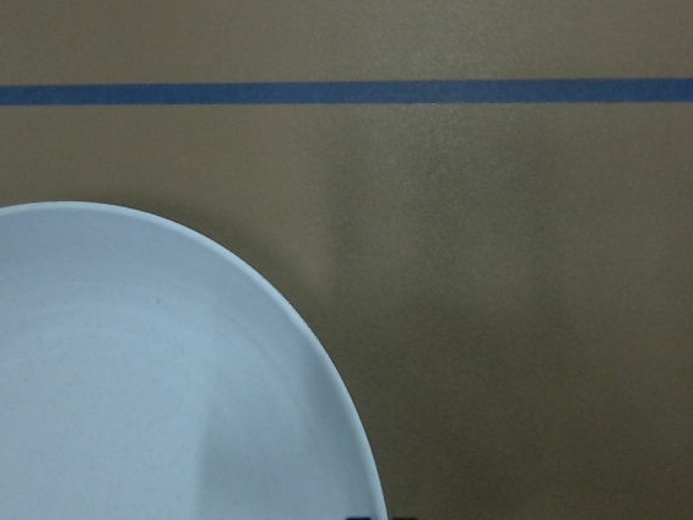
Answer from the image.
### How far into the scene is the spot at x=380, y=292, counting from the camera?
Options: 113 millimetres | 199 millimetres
199 millimetres

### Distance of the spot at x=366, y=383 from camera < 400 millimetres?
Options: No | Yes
Yes

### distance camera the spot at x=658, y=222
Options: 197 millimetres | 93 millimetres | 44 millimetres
197 millimetres

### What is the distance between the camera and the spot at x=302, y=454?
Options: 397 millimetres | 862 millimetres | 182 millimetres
182 millimetres

